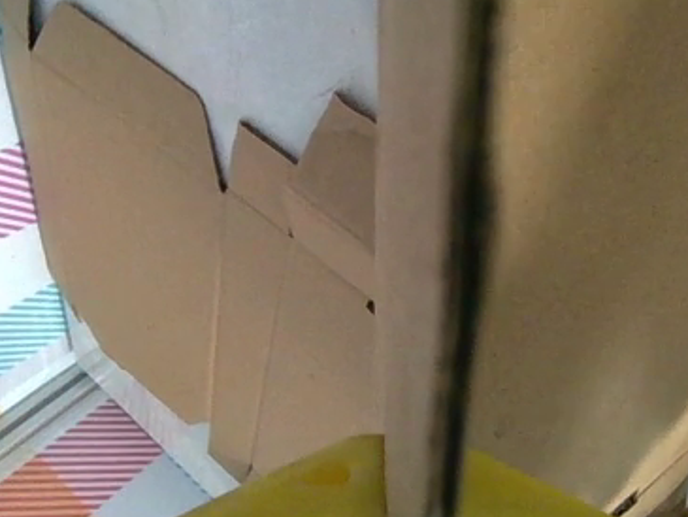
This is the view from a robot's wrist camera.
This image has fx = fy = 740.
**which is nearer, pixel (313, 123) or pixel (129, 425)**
pixel (313, 123)

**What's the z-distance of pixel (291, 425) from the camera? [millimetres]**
507 millimeters

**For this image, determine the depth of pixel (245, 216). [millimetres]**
399 millimeters

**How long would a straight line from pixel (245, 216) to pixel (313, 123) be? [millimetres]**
91 millimeters

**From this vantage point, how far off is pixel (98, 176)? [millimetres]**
490 millimeters

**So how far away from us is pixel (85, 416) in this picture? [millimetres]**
811 millimeters

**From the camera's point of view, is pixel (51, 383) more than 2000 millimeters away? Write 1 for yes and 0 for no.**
0

